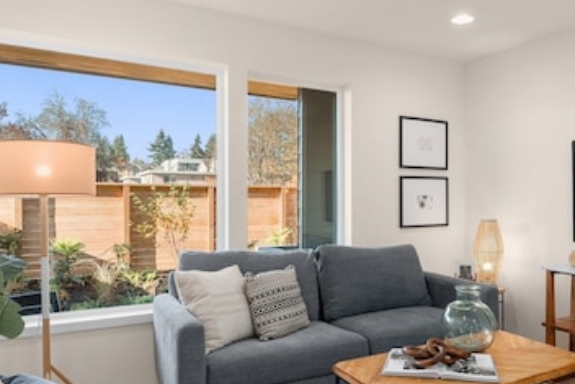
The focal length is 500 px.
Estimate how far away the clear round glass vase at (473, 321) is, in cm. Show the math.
Edge pixels: (470, 283), (470, 352)
Real size ≈ 32.2 cm
Size in the image = 352 − 283 = 69 px
Distance = focal length × real size ÷ size in the image = 500 × 32.2 ÷ 69 = 233.3 cm
